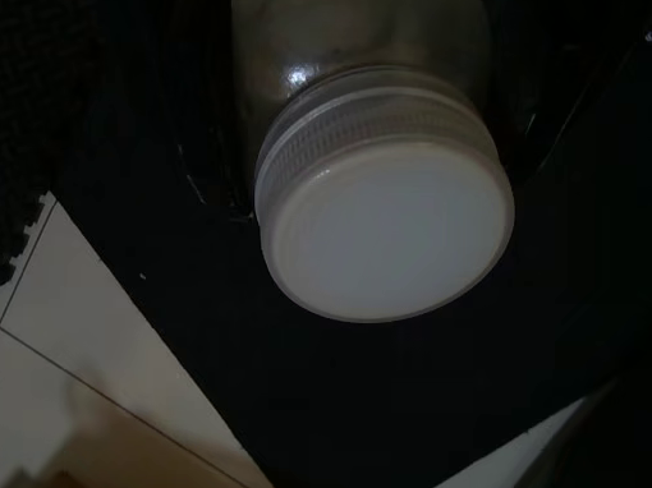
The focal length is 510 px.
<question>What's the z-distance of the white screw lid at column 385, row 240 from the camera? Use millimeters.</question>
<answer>Estimated at 71 mm.</answer>
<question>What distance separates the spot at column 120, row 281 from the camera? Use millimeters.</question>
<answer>About 625 mm from the camera.</answer>
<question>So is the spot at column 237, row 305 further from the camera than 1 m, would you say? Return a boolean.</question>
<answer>false</answer>
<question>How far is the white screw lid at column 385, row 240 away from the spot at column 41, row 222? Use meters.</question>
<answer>Approximately 0.667 m.</answer>
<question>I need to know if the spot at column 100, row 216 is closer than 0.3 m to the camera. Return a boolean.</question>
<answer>false</answer>
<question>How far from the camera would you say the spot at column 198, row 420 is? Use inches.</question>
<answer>Close to 25.0 in.</answer>
